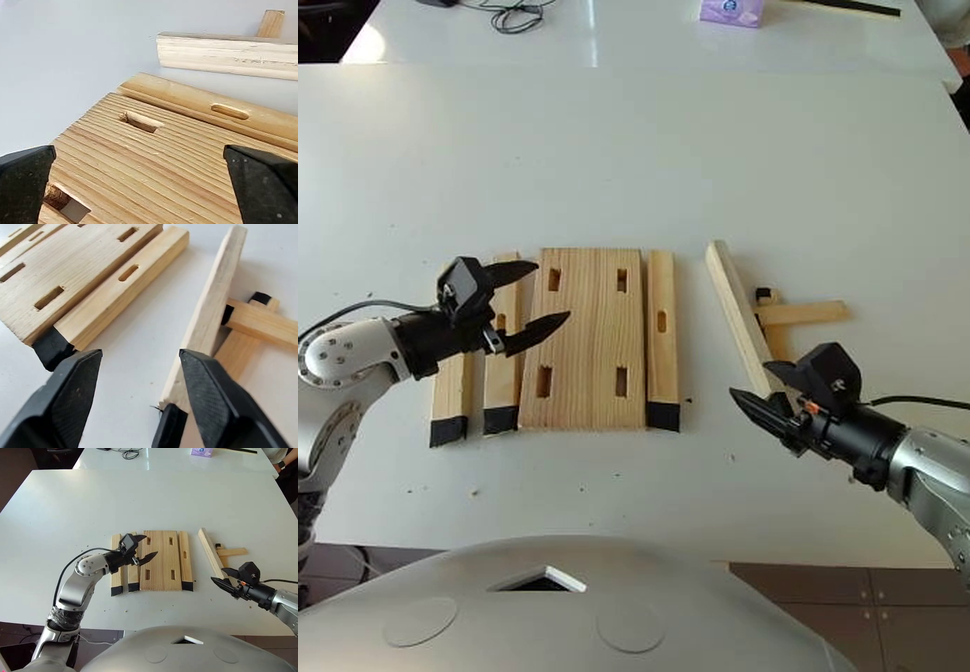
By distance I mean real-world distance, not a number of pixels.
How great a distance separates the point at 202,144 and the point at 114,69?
172 millimetres

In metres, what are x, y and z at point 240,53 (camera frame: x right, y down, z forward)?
(0.092, -0.058, 0.264)

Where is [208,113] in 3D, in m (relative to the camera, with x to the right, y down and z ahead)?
(0.048, 0.001, 0.206)

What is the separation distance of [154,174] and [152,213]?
0.027 meters

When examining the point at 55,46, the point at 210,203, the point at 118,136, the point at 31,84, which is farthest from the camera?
the point at 55,46

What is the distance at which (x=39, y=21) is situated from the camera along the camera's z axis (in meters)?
0.449

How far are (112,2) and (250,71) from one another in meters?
0.329

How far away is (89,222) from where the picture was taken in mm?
136

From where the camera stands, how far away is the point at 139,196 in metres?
0.148

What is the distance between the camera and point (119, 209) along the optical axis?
142 mm

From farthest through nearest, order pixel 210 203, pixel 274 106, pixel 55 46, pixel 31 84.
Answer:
pixel 55 46 > pixel 31 84 > pixel 274 106 > pixel 210 203

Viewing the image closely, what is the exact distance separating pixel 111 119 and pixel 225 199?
0.106 meters

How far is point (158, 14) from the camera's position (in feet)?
1.387

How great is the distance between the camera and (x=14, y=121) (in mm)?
246

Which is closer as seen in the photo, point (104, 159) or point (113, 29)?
point (104, 159)

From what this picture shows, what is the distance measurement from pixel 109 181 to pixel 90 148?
0.111 ft

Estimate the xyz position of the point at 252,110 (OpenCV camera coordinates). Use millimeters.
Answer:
(82, 0, 202)

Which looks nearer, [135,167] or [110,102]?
[135,167]

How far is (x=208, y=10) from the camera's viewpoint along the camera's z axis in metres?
0.420

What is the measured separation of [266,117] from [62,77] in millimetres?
230

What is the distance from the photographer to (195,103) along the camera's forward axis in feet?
0.707

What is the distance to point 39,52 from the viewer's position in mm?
357

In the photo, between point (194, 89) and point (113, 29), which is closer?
point (194, 89)
